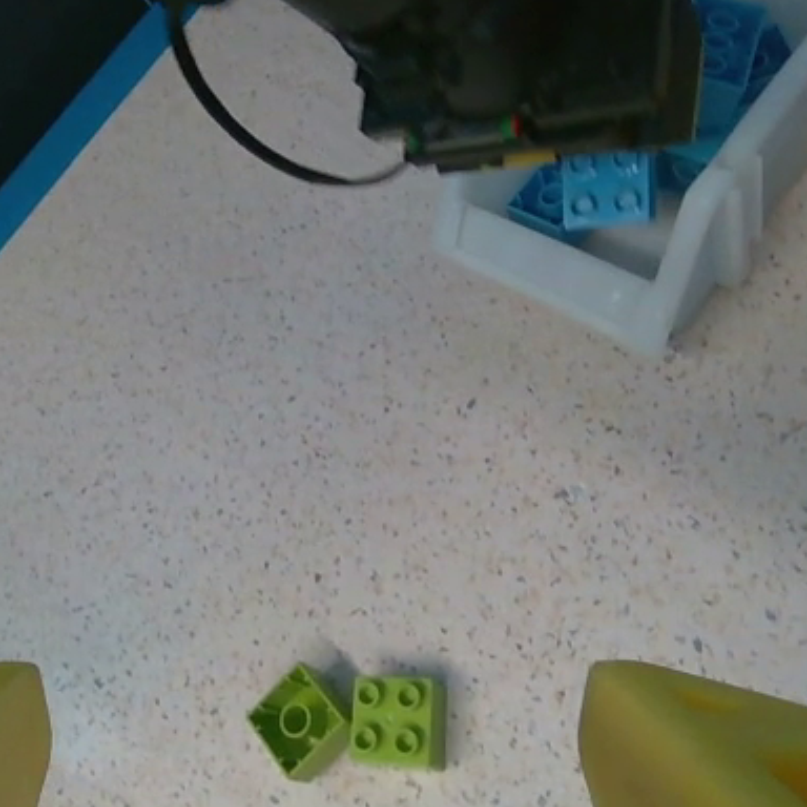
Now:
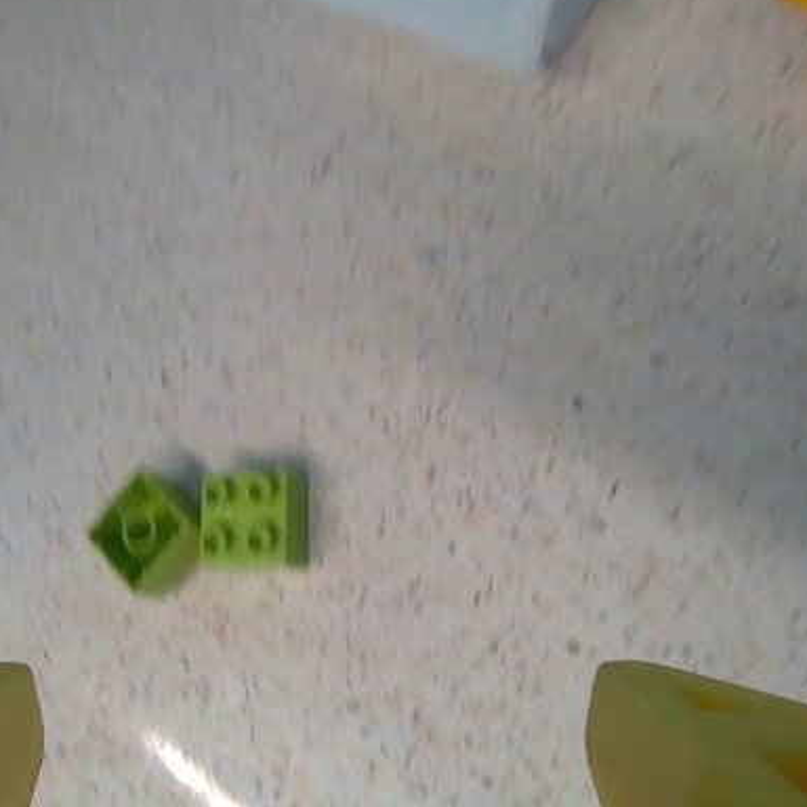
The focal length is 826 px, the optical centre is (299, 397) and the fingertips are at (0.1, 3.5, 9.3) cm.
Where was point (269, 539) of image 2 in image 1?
[415, 742]
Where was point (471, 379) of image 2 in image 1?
[600, 611]
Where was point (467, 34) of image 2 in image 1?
[604, 317]
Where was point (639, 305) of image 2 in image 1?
[755, 562]
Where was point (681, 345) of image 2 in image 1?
[795, 603]
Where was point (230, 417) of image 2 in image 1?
[377, 621]
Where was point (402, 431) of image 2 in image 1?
[535, 652]
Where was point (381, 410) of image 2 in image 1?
[516, 630]
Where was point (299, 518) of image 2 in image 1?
[440, 723]
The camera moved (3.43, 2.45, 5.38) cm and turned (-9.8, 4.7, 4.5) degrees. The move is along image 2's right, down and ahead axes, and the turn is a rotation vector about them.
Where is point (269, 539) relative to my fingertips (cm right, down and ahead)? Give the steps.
In image 1: (415, 742)
Lens distortion: small
Corrected for the turn = (415, 742) rotated by (9.8, -4.7, -4.5) degrees = (362, 577)
Disparity in x = 362 − 269 = 93 px
Pixels from centre = 362 − 299 = 63 px
Depth = (focal length × move right − pixels from centre × move ahead) ÷ disparity = (826 × 3.43 − 63 × 5.38) ÷ 93 = (2833.18 − 338.94) ÷ 93 = 2494.24 ÷ 93 = 26.8 cm
Right of the camera = (x − centre x) × depth ÷ focal length = (269 − 299) × 26.8 ÷ 826 = -1.0 cm
Down from the camera = (y − centre y) × depth ÷ focal length = (539 − 397) × 26.8 ÷ 826 = 4.6 cm
Offset = (right, down, depth) − fingertips = (-1.0, 4.6, 26.8) − (0.1, 3.5, 9.3) = (-1.1, 1.1, 17.5) cm
Would the fingertips close on that exact spot? no
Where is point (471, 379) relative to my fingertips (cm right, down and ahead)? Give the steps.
In image 1: (600, 611)
Lens distortion: small
Corrected for the turn = (600, 611) rotated by (9.8, -4.7, -4.5) degrees = (528, 442)
Disparity in y = 442 − 379 = 63 px
Pixels from centre = 442 − 397 = 45 px
Depth = (focal length × move down − pixels from centre × move ahead) ÷ disparity = (826 × 2.45 − 45 × 5.38) ÷ 63 = (2023.7 − 242.1) ÷ 63 = 1781.6 ÷ 63 = 28.3 cm
Right of the camera = (x − centre x) × depth ÷ focal length = (471 − 299) × 28.3 ÷ 826 = 5.9 cm
Down from the camera = (y − centre y) × depth ÷ focal length = (379 − 397) × 28.3 ÷ 826 = -0.6 cm
Offset = (right, down, depth) − fingertips = (5.9, -0.6, 28.3) − (0.1, 3.5, 9.3) = (5.8, -4.1, 19.0) cm
Would the fingertips close on that exact spot? no
